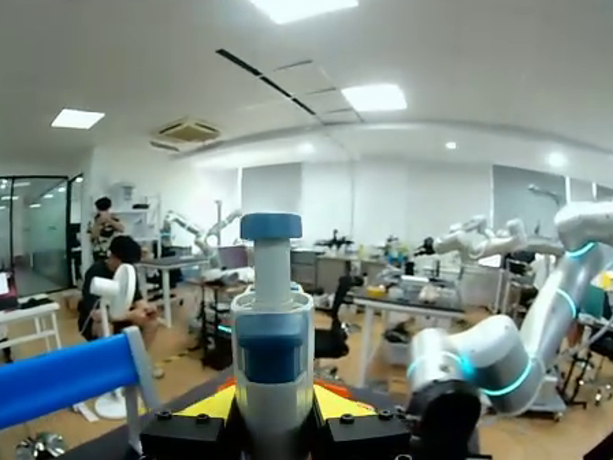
sensor-to-pipette located at (x=272, y=389) distance: 0.08 m.
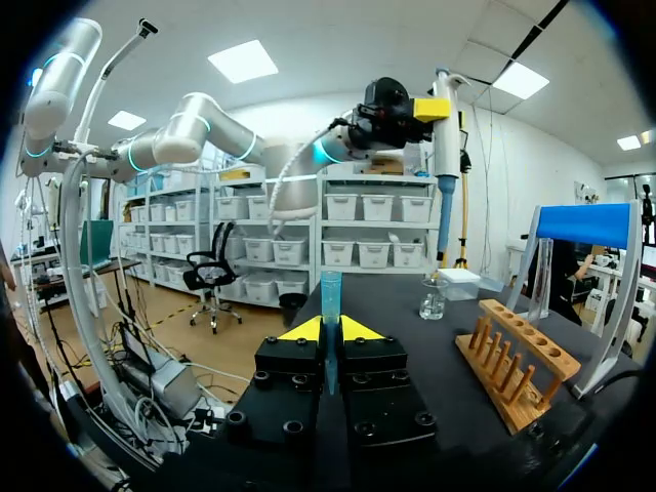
sensor-to-pipette located at (x=446, y=133) distance: 0.18 m.
